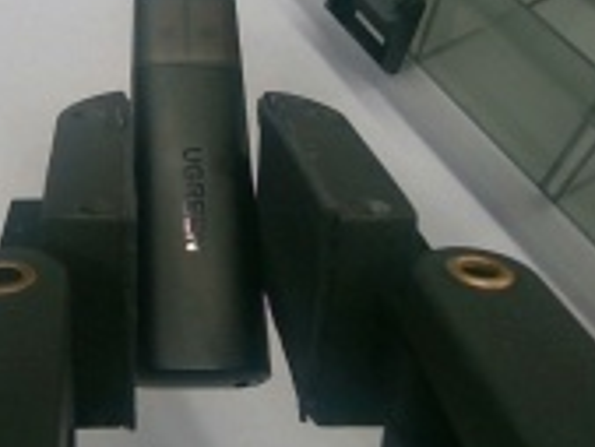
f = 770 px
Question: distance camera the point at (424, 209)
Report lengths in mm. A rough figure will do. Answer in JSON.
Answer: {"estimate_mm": 186}

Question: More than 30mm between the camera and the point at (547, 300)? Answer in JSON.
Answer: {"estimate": true}

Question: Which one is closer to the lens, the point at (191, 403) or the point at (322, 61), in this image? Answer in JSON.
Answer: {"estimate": "point at (191, 403)"}

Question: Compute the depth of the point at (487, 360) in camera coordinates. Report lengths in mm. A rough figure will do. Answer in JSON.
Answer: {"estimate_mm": 67}

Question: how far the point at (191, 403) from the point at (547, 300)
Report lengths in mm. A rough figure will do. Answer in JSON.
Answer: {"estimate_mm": 99}

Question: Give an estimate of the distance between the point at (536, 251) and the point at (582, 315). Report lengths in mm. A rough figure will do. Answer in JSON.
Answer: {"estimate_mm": 16}

